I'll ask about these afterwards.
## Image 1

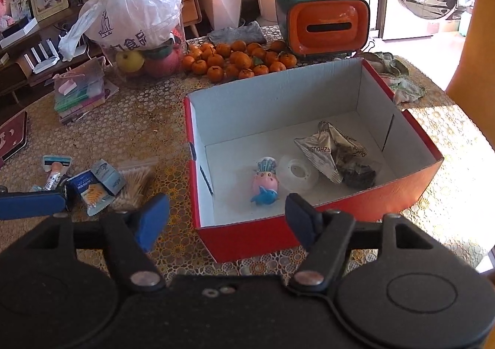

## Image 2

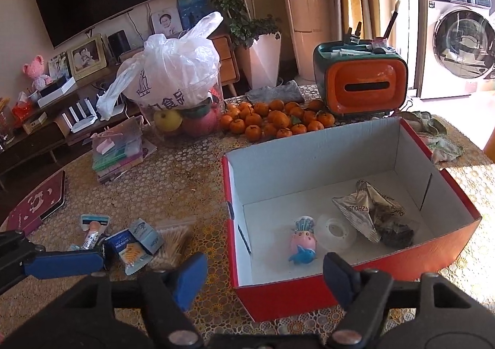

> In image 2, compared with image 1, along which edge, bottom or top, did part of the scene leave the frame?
bottom
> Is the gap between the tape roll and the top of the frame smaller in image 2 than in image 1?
no
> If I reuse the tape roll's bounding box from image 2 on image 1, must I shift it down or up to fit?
up
